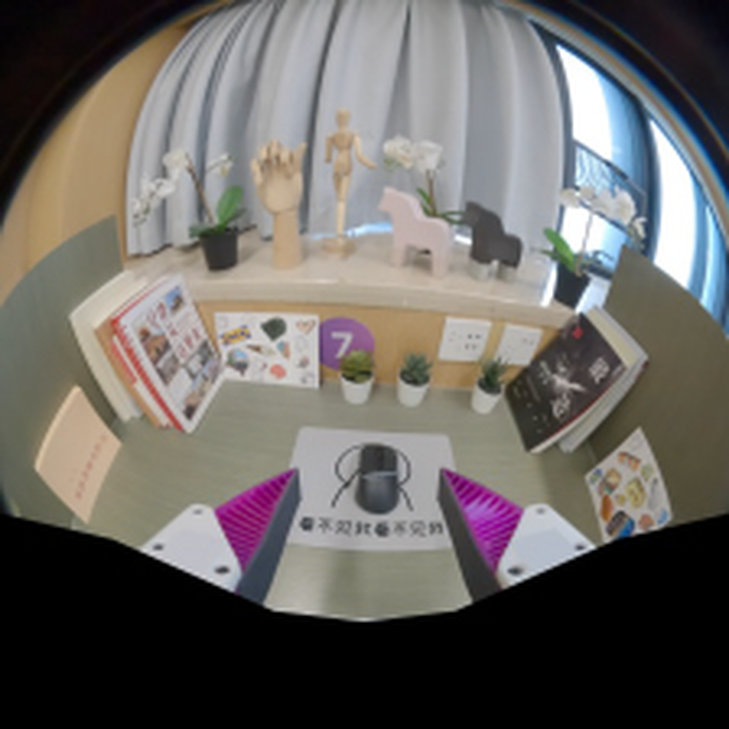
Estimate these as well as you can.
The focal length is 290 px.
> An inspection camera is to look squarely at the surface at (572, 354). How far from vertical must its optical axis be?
around 65°
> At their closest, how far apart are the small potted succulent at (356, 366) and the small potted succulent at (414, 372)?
around 2 inches
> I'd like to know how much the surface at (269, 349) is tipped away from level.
around 79°
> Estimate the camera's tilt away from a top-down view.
around 52°
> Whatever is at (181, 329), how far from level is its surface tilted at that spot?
around 77°
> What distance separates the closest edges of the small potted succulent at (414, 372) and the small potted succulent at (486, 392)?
around 3 inches
